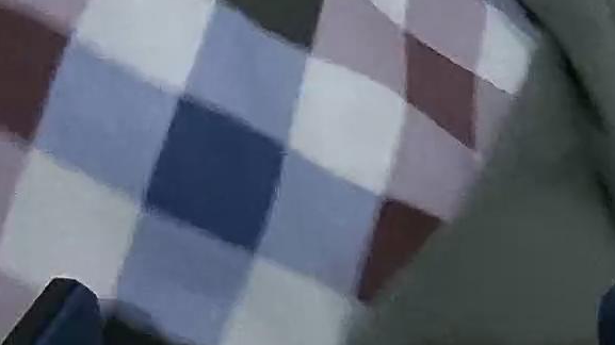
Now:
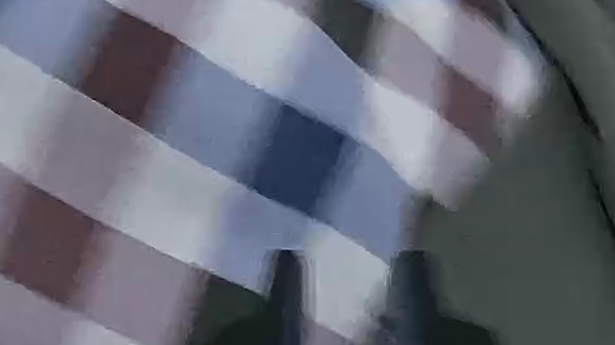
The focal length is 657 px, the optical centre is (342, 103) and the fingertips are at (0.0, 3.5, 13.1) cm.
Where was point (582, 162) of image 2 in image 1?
[579, 140]
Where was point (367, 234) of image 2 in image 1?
[319, 264]
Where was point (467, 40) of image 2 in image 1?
[437, 7]
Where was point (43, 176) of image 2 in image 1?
out of view
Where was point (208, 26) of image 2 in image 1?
[113, 18]
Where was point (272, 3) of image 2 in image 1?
out of view
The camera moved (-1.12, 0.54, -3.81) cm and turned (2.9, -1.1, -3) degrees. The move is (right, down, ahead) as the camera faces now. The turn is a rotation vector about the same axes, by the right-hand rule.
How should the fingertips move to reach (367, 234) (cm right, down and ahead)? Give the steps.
In image 1: (319, 264)
Lens distortion: small
Without the rotation = (319, 264) rotated by (-2.9, 1.1, 3) degrees = (322, 298)
Shift in y = 298 - 234 = 64 px
Pixels from centre = 298 - 103 = 195 px
Depth = (focal length · move down - pixels from centre · move ahead) / shift = (657 · 0.54 - 195 · (-3.81)) / 64 = (354.78 - (-742.95)) / 64 = 1097.73 / 64 = 17.2 cm
Right of the camera = (x - centre x) · depth / focal length = (367 - 342) · 17.2 / 657 = 0.7 cm
Down from the camera = (y - centre y) · depth / focal length = (234 - 103) · 17.2 / 657 = 3.4 cm
Offset = (right, down, depth) - fingertips = (0.7, 3.4, 17.2) - (0.0, 3.5, 13.1) = (0.7, -0.1, 4.1) cm
Between the fingers? no
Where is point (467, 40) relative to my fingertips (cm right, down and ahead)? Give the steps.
In image 1: (437, 7)
Lens distortion: small
Without the rotation = (437, 7) rotated by (-2.9, 1.1, 3) degrees = (453, 46)
Shift in x = 453 - 467 = -14 px
Pixels from centre = 453 - 342 = 111 px
Depth = (focal length · move right - pixels from centre · move ahead) / shift = (657 · (-1.12) - 111 · (-3.81)) / (-14) = (-735.84 - (-422.91)) / (-14) = -312.93 / (-14) = 22.4 cm
Right of the camera = (x - centre x) · depth / focal length = (467 - 342) · 22.4 / 657 = 4.3 cm
Down from the camera = (y - centre y) · depth / focal length = (40 - 103) · 22.4 / 657 = -2.1 cm
Offset = (right, down, depth) - fingertips = (4.3, -2.1, 22.4) - (0.0, 3.5, 13.1) = (4.3, -5.6, 9.3) cm
Between the fingers? no
